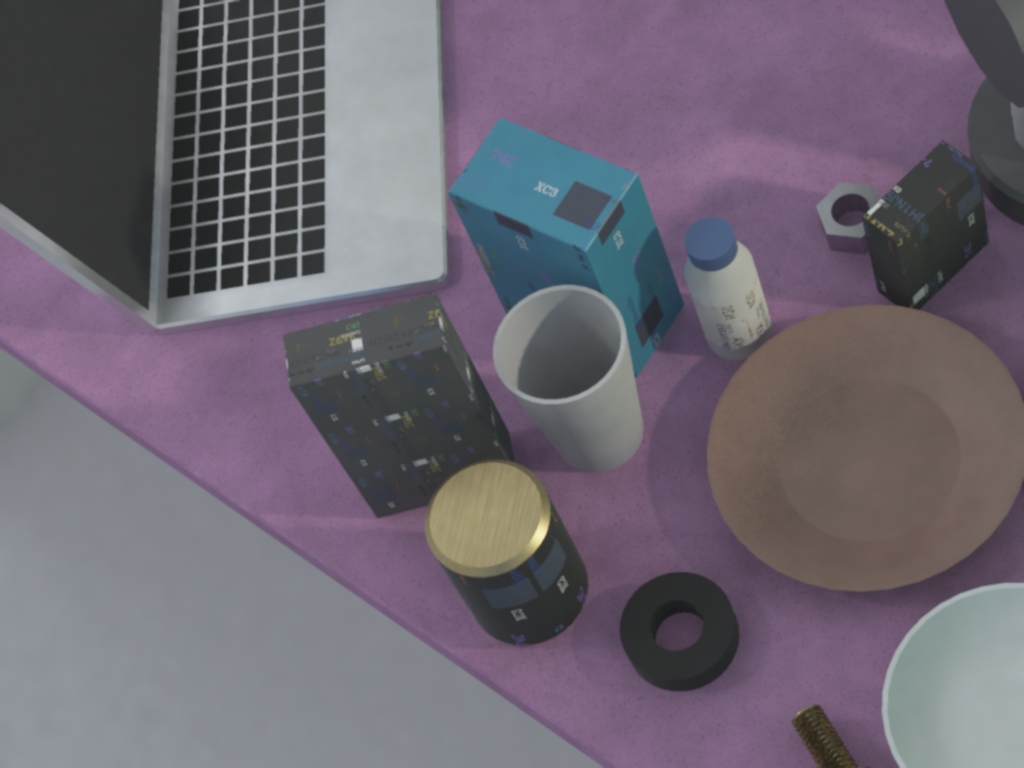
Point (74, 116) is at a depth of 5.2ft.
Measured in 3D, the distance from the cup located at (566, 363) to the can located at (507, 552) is 0.6ft.
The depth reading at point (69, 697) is 8.3ft.
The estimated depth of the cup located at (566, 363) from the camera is 4.8ft.
